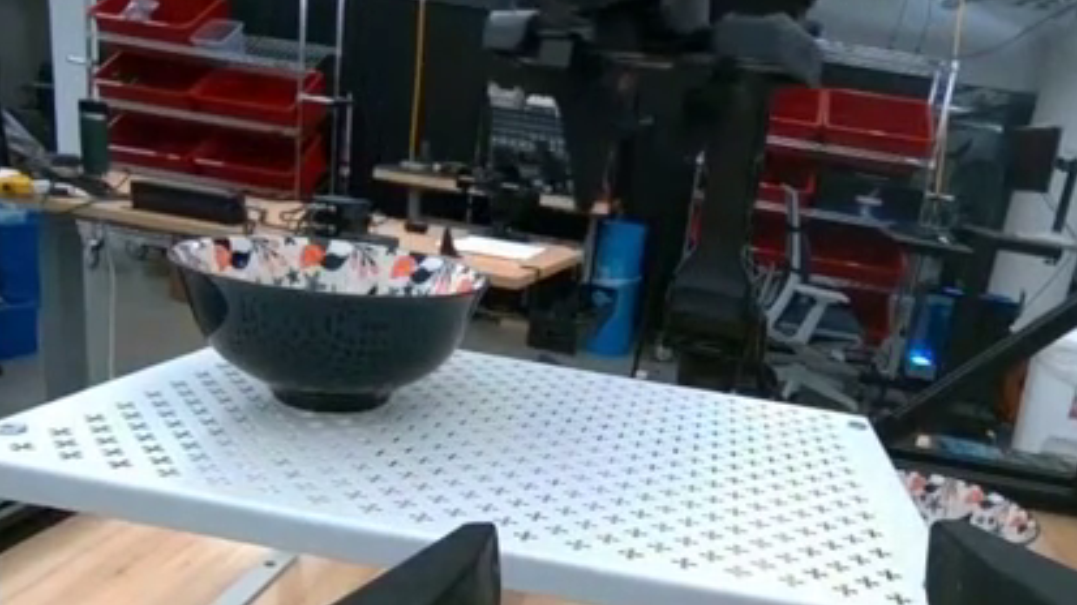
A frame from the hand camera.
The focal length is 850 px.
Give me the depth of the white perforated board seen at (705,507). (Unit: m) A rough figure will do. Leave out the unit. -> 0.29
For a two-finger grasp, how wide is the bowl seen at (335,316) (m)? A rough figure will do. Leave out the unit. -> 0.10
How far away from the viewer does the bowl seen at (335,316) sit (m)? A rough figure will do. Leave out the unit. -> 0.29
